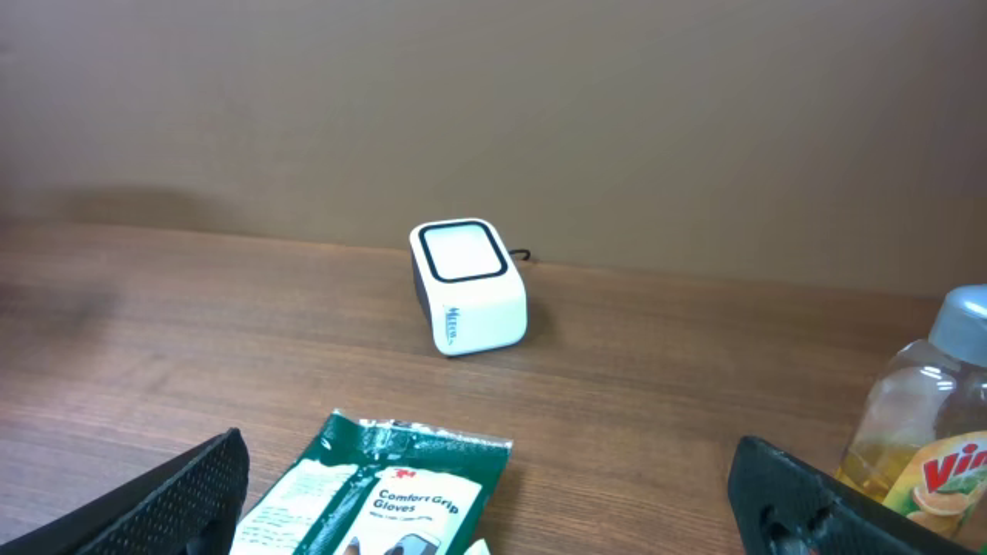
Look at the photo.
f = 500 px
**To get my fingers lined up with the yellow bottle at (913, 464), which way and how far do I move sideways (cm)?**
Close to 19.8 cm to the right.

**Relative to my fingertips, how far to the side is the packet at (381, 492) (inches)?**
Something like 2.5 in to the left.

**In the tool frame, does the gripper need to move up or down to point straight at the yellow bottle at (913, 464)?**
Shift down.

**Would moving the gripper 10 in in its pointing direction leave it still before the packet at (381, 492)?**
Nope

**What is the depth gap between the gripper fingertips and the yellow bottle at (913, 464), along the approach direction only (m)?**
The yellow bottle at (913, 464): 0.104 m.

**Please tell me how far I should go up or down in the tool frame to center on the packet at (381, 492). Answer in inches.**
Shift 6.4 in down.

